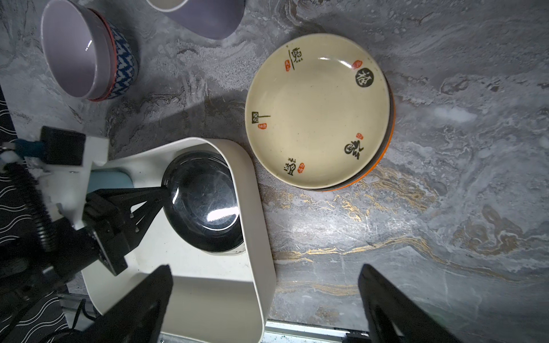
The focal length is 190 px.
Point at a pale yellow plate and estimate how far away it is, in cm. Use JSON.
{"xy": [317, 113], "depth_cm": 22.4}
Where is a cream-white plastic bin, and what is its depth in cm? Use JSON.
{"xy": [208, 296], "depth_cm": 32.6}
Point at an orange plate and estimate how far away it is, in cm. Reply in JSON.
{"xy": [386, 151], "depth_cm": 21.6}
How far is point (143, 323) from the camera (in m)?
0.076
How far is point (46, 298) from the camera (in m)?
0.567
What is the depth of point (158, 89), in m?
0.319
